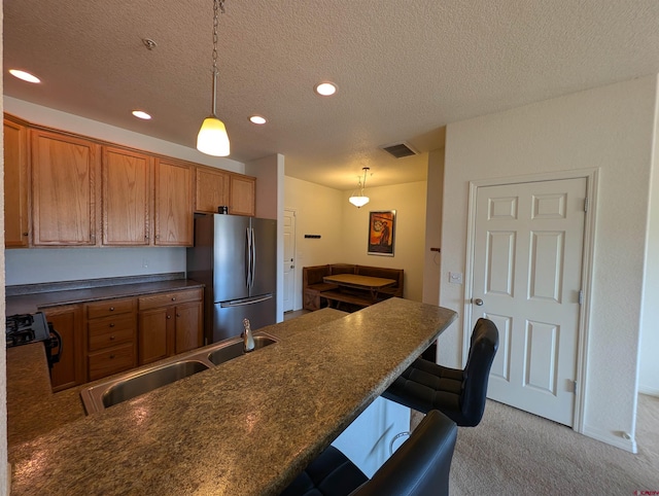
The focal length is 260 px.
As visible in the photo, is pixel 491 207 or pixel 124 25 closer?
pixel 124 25

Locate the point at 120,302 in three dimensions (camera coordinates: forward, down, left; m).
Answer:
(2.54, 0.53, 2.06)

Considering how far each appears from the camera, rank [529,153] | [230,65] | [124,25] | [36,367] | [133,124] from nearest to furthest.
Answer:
[36,367] < [124,25] < [230,65] < [529,153] < [133,124]

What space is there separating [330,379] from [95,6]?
224 cm

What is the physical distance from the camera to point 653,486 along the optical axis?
1.62 m

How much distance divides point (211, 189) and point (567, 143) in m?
3.75

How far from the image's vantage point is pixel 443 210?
2678mm

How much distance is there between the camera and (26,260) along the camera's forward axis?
246 centimetres

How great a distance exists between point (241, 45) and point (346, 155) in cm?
223

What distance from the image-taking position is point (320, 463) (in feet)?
3.09

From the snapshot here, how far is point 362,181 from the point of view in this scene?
5418 millimetres

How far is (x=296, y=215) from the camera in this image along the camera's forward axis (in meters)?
5.34

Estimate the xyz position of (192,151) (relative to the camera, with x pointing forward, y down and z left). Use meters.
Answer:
(3.55, -1.33, 1.90)

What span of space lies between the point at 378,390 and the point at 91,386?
122cm

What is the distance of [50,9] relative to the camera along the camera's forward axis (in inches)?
56.2

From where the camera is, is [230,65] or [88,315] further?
[88,315]

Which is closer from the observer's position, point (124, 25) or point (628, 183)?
point (124, 25)

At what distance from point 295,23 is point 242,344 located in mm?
1927

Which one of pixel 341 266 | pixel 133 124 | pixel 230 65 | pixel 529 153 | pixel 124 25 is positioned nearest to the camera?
pixel 124 25

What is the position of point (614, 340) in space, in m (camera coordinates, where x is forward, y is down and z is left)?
(1.94, 0.70, -2.15)

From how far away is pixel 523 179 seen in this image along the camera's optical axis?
7.37ft

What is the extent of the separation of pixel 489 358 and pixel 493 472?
120cm

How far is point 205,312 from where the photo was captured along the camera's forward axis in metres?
3.11
